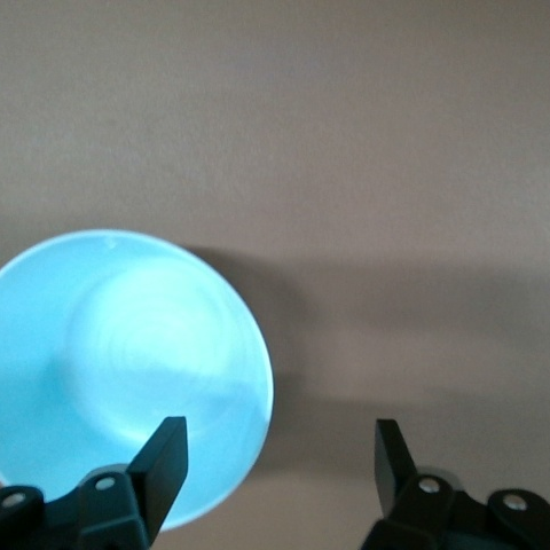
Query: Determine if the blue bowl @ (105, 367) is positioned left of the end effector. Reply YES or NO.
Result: YES
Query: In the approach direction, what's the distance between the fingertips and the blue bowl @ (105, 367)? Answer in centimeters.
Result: ~4.1 centimeters
